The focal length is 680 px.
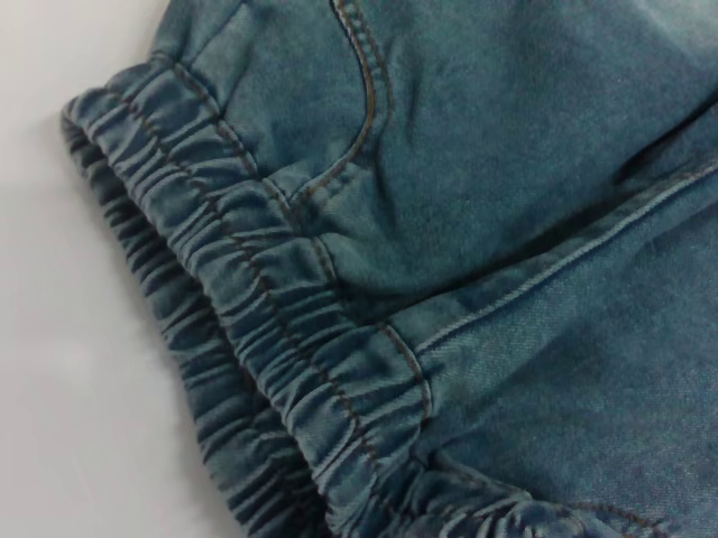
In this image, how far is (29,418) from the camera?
0.212m

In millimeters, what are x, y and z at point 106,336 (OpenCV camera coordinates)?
(-80, 21, 225)

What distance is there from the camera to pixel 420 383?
22.7cm

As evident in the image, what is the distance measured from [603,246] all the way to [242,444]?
0.152 meters

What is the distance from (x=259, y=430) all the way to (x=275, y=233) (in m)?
0.066

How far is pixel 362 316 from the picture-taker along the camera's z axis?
24.0 cm

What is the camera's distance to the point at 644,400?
0.851 ft

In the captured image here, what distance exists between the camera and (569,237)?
0.880ft

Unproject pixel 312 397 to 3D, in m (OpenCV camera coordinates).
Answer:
(-0.013, 0.040, 0.218)

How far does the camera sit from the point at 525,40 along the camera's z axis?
0.286m

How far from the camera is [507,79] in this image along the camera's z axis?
0.284 m

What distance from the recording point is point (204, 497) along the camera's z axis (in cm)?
21.8

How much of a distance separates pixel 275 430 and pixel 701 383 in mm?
166

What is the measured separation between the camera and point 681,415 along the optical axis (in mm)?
262

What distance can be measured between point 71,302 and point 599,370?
0.189 meters

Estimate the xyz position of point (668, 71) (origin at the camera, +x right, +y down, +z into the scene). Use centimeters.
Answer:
(13.2, -8.4, 28.9)

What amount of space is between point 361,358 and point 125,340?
0.078m

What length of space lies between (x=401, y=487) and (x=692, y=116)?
7.75 inches
